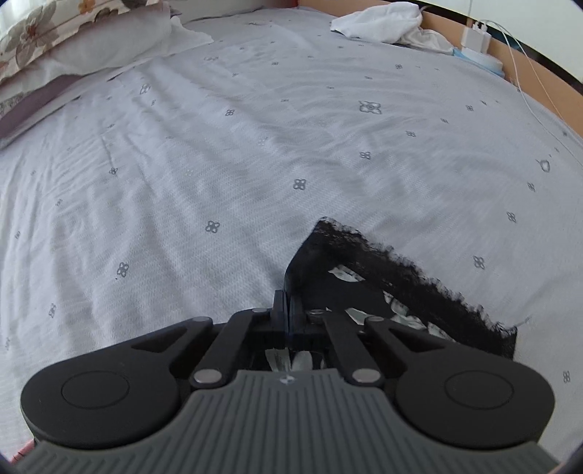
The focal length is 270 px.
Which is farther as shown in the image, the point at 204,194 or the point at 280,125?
the point at 280,125

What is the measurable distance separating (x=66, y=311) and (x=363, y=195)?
0.893 feet

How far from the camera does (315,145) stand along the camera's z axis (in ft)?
0.874

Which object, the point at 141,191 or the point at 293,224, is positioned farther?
the point at 141,191

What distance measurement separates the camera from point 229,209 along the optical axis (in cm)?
22.0

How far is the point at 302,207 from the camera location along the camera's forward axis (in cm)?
21.9

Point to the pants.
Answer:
(397, 292)

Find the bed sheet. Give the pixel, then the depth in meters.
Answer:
(219, 164), 0.255 meters

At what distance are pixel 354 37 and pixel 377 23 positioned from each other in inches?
3.15

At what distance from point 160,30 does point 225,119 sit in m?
0.505

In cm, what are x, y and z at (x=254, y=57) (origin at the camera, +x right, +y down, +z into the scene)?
(-6.8, -34.6, 45.5)

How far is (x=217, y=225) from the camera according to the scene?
0.211 m

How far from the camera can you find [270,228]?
208mm

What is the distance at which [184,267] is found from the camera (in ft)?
0.618

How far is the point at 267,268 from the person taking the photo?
188 mm

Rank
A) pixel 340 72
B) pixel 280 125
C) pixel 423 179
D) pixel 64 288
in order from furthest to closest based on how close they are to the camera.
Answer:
1. pixel 340 72
2. pixel 280 125
3. pixel 423 179
4. pixel 64 288

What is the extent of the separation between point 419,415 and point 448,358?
0.074ft

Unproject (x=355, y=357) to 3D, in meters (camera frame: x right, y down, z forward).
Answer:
(0.017, 0.032, 0.064)

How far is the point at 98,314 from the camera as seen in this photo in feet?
0.533
